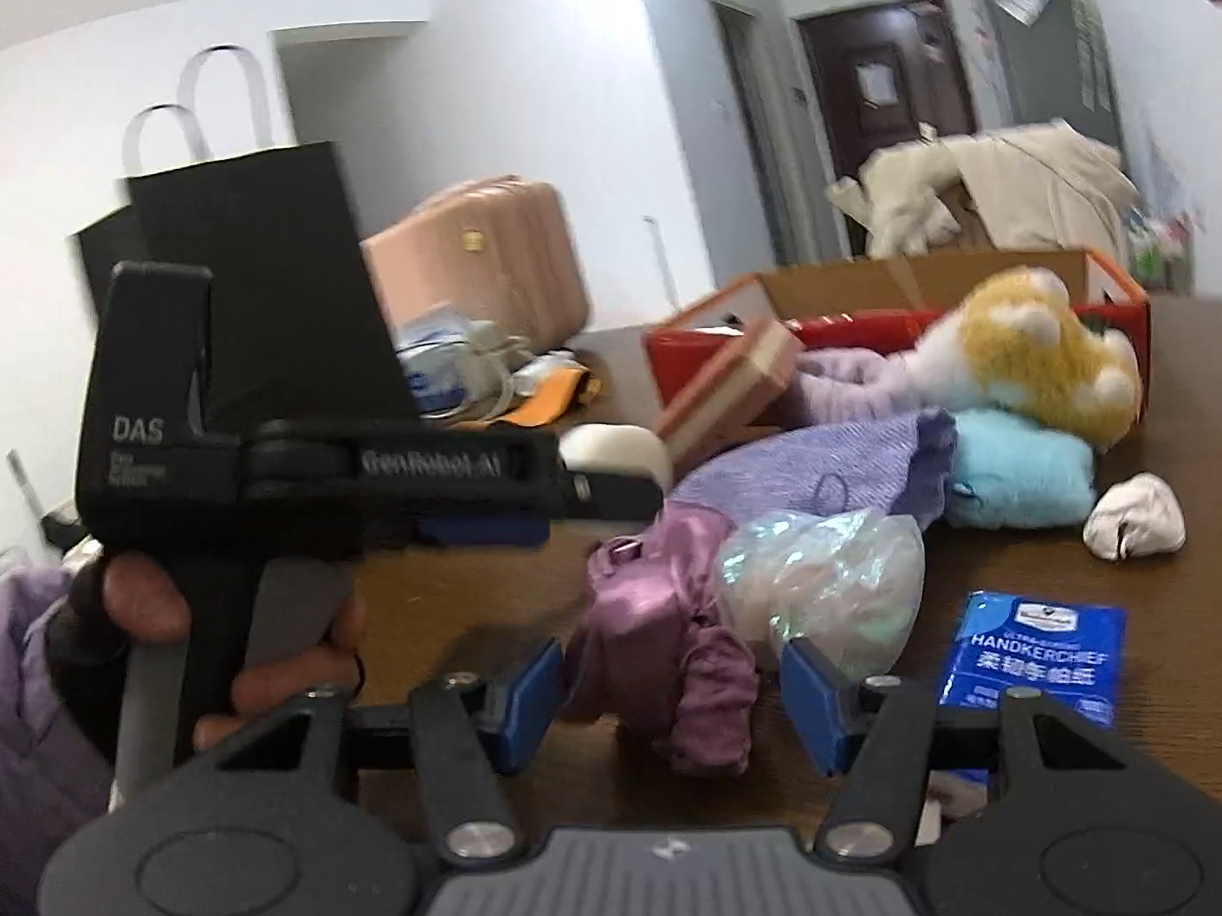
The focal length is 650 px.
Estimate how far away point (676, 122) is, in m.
2.579
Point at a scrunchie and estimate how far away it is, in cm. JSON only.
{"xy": [663, 628], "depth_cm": 15.7}
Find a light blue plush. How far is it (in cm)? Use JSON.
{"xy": [1018, 473], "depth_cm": 24.0}
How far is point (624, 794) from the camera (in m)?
0.188
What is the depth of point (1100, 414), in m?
0.254
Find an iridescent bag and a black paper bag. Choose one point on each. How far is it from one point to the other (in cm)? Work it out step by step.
Iridescent bag: at (828, 577), depth ~ 18.1 cm
Black paper bag: at (256, 265), depth ~ 41.4 cm
Offset across the image ~ 43.6 cm
Depth offset = 41.4 - 18.1 = 23.3 cm
Distance = sqrt(offset across the image**2 + depth offset**2) = sqrt(43.6**2 + 23.3**2) = 49.4 cm
